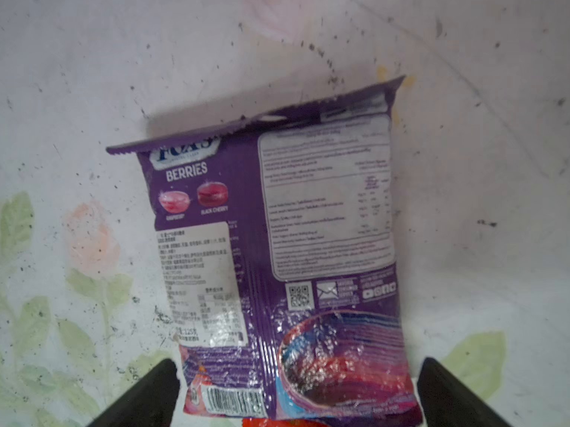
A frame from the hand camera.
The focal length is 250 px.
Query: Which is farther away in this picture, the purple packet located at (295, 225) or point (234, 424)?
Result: point (234, 424)
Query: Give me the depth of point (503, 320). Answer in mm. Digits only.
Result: 118
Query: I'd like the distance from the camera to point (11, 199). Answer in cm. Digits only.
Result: 18.4
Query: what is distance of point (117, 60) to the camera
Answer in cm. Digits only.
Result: 15.2
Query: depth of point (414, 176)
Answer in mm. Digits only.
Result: 122
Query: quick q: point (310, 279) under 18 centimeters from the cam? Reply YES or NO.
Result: YES
